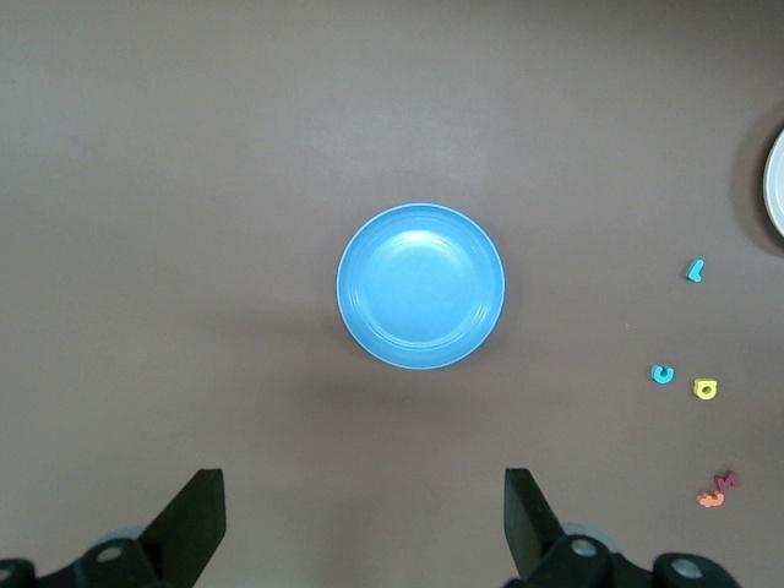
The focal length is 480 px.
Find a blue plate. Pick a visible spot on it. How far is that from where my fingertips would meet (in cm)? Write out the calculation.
Where the fingertips would meet: pixel (365, 478), depth ≈ 16.4 cm
Blue plate: pixel (420, 286), depth ≈ 57.7 cm
Forward = object depth − fingertip depth = 57.7 − 16.4 = 41.3 cm
Right of the fingertips ≈ 4.1 cm
Down from the fingertips ≈ -7.8 cm
Straight-line distance = √(forward² + right² + down²) = √(41.3² + 4.1² + (-7.8)²) = 42.2 cm
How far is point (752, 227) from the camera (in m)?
0.573
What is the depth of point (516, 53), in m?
0.541
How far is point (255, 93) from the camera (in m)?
0.548
